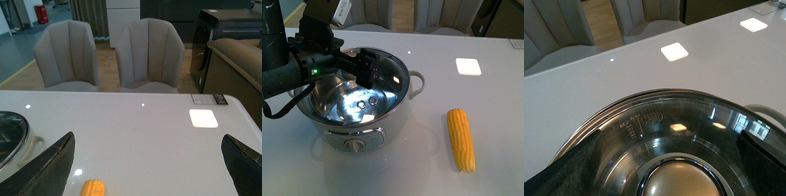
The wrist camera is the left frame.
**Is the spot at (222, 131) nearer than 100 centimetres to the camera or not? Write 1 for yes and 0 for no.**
1

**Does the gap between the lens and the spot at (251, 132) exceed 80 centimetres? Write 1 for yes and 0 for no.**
0

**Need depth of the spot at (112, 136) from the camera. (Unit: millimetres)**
585 millimetres

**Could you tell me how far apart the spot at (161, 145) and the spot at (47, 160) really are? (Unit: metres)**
0.501 metres

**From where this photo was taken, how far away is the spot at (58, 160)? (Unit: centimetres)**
8.1 centimetres

